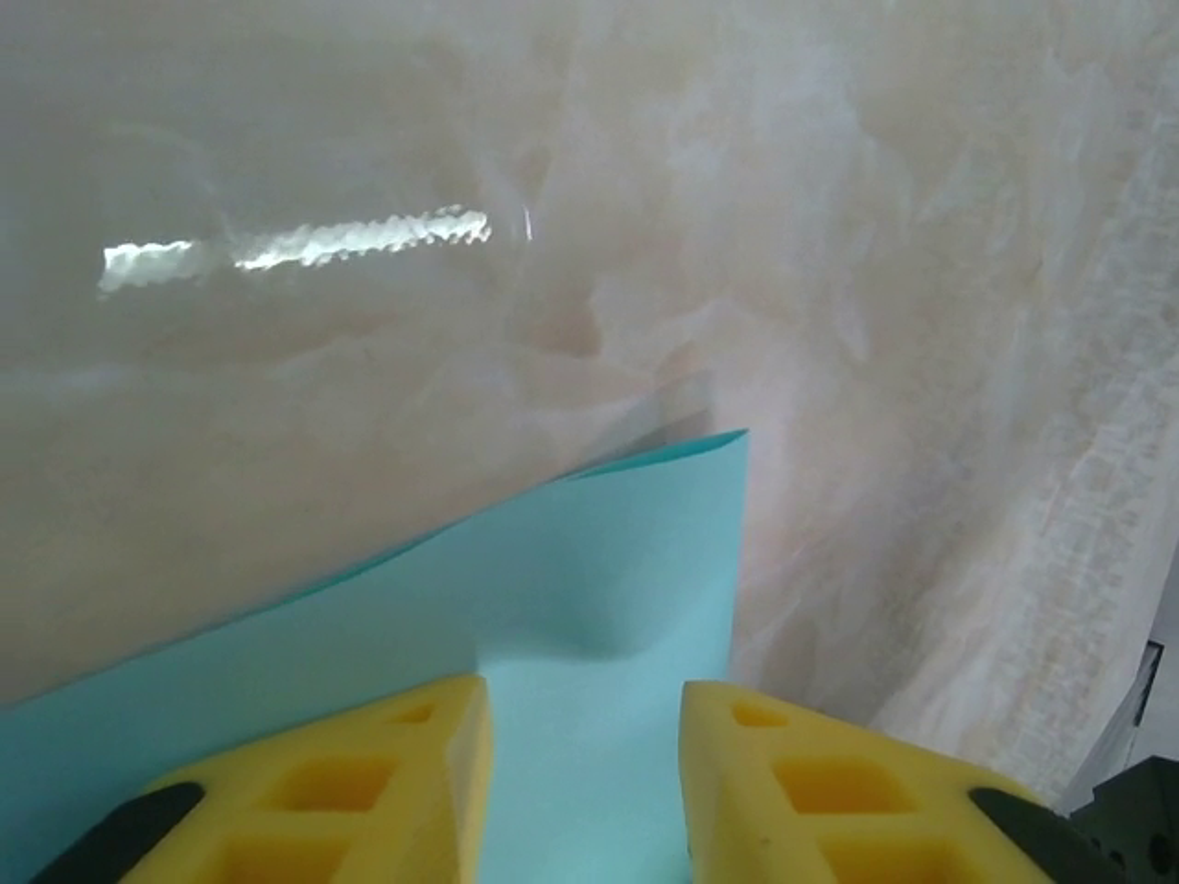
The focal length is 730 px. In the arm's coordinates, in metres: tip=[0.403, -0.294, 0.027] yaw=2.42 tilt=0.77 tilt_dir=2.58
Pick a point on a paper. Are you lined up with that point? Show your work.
Paper: pixel (551, 590)
Where the gripper would land, going straight down: (545, 685)
Gap right in the picture ≈ 0.002 m
Gap up in the picture ≈ 0.013 m
Picture right, in the arm's axes = (cos(yaw), sin(yaw)) = (cos(2.42), sin(2.42)) = (-0.751, 0.661)
Picture up, in the arm's axes = (-sin(yaw), cos(yaw)) = (-0.661, -0.751)
Move = gap right × picture right + gap up × picture up = 0.002 × (-0.751, 0.661) + 0.013 × (-0.661, -0.751) = (-0.010, -0.008) m
Goal = tip + move = (0.403, -0.294) + (-0.010, -0.008) = (0.393, -0.302) m
Length of the move = √((-0.010)² + (-0.008)²) = 0.013 m
Lined up (within 0.02 m)? 0.013 < 0.02, so yes
